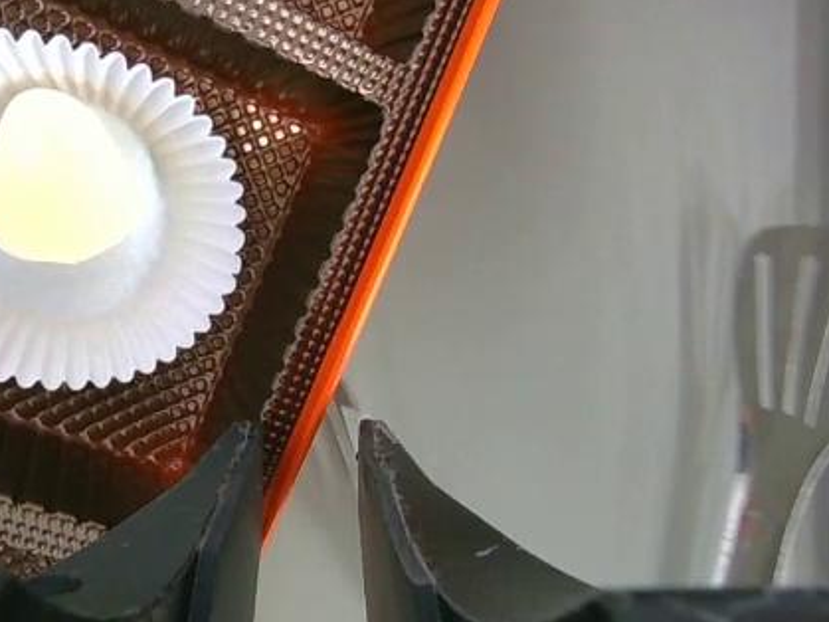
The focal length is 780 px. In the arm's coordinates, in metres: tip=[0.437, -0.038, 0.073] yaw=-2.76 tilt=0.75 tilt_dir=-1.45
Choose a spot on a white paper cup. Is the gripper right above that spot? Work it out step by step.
White paper cup: pixel (103, 319)
Spot straight below the gripper: (307, 439)
Gap right in the image ≈ -0.038 m
Gap up in the image ≈ 0.021 m
Image right, in the arm's axes = (cos(yaw), sin(yaw)) = (cos(-2.76), sin(-2.76)) = (-0.928, -0.372)
Image up, in the arm's axes = (-sin(yaw), cos(yaw)) = (0.372, -0.928)
Move = gap right × image right + gap up × image up = -0.038 × (-0.928, -0.372) + 0.021 × (0.372, -0.928) = (0.043, -0.005) m
New position = tip + move = (0.437, -0.038) + (0.043, -0.005) = (0.480, -0.043) m
Distance to move = √(0.043² + (-0.005)²) = 0.043 m
Lined up (within 0.02 m)? 0.043 ≥ 0.02, so no
